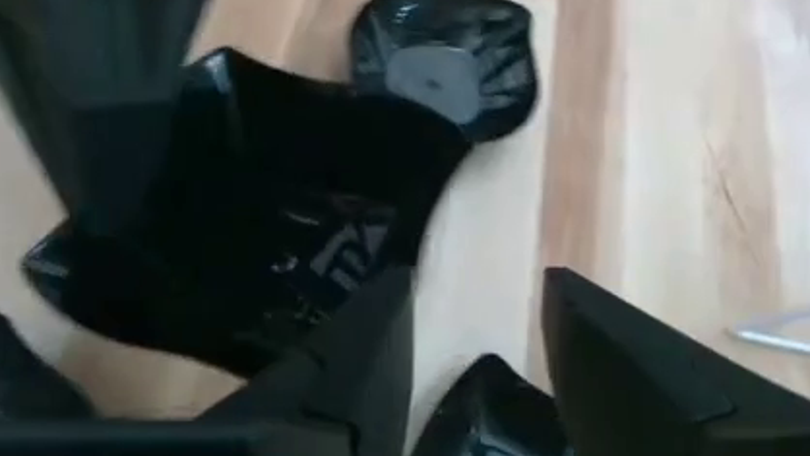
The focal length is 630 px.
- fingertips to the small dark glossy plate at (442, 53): 0.21 m
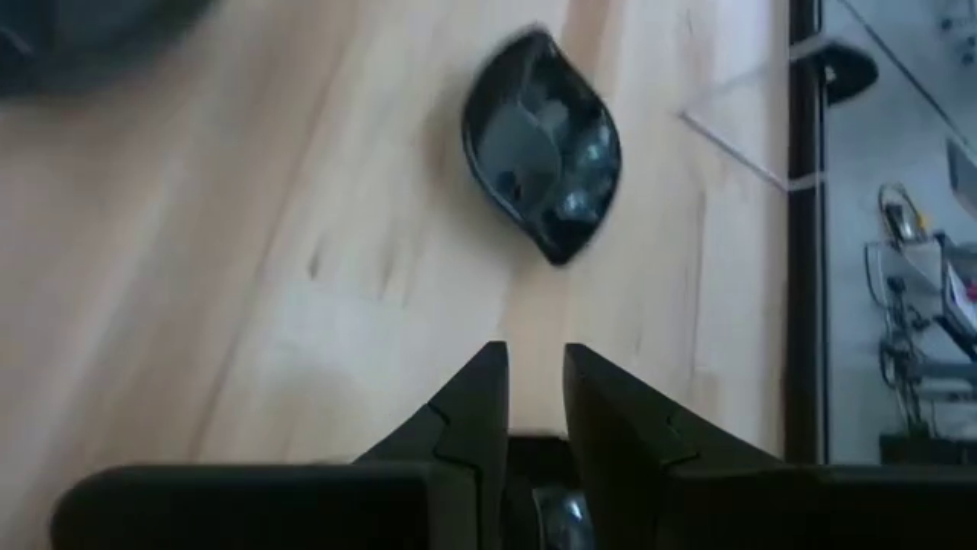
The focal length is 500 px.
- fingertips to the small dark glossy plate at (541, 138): 0.14 m
